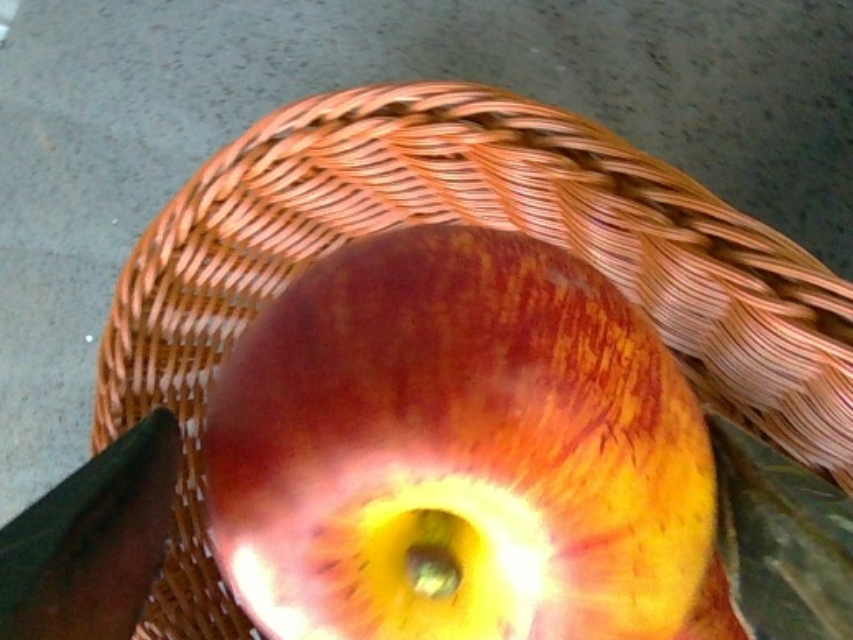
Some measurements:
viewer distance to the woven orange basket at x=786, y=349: 0.147 m
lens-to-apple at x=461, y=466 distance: 0.078 m
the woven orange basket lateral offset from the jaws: Right by 0.085 m
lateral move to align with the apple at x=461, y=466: Right by 0.002 m
